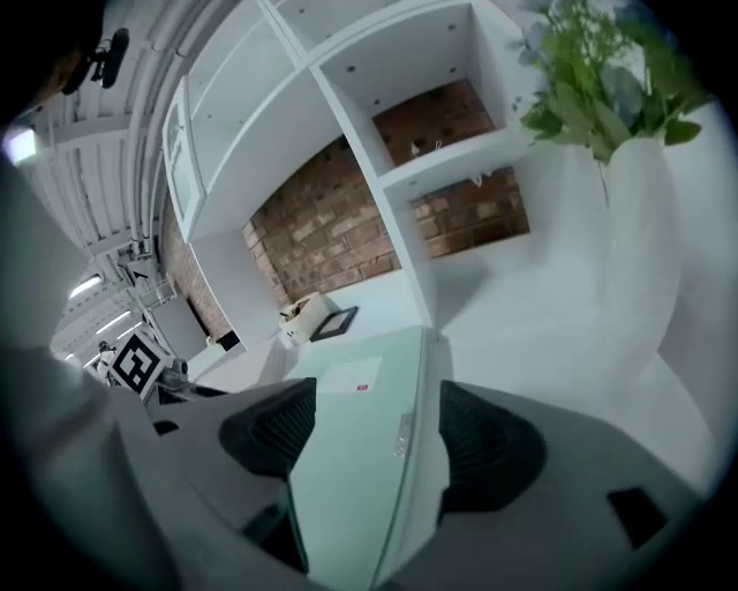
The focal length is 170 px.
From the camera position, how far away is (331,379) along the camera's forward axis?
0.221m

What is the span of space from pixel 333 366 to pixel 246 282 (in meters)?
0.649

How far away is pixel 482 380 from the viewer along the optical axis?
0.558ft

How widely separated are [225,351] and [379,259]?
1.113 meters

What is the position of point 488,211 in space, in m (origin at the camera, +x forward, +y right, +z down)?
(0.391, 0.307, -0.231)

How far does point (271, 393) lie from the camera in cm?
6.1

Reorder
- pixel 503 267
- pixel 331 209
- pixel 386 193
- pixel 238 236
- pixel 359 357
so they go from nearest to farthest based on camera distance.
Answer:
pixel 386 193
pixel 359 357
pixel 503 267
pixel 331 209
pixel 238 236

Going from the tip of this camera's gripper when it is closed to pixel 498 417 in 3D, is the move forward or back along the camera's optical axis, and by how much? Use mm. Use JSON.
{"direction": "back", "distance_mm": 62}

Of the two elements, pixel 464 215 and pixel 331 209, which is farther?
pixel 331 209

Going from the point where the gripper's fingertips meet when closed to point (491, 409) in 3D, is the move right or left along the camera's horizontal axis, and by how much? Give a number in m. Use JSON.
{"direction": "right", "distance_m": 0.050}

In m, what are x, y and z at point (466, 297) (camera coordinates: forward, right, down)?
(0.337, 0.192, -0.001)

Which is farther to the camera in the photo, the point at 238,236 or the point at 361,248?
the point at 238,236

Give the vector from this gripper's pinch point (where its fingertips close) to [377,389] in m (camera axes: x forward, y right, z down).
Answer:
(0.066, 0.011, 0.044)

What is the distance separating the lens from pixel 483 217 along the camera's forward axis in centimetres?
40.3

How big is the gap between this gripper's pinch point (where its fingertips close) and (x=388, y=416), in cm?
6.3

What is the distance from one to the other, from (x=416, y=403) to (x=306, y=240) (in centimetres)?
66.2

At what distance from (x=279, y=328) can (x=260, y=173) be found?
2.041ft

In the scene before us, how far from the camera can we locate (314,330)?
0.518 m

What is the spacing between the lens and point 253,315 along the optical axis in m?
0.645

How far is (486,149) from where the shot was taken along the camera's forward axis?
145 mm

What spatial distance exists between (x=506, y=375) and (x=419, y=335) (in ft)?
0.396

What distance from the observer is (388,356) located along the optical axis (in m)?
0.221

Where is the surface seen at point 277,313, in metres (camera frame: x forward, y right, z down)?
(0.751, -0.450, 0.073)

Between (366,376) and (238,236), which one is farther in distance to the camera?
(238,236)

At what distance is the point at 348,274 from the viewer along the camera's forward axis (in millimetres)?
635

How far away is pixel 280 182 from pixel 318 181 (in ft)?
0.422

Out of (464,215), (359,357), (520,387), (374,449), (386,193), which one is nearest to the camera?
(374,449)
